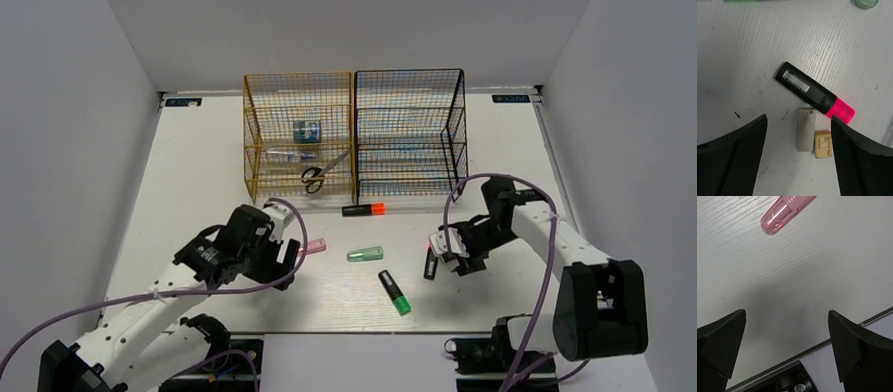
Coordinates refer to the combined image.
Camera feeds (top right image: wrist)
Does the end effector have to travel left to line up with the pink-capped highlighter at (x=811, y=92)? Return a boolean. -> false
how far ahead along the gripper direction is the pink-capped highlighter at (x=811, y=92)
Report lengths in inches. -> 1.6
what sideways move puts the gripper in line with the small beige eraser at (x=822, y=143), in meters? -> right: 0.029
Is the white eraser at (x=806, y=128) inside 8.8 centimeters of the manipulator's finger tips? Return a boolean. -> true
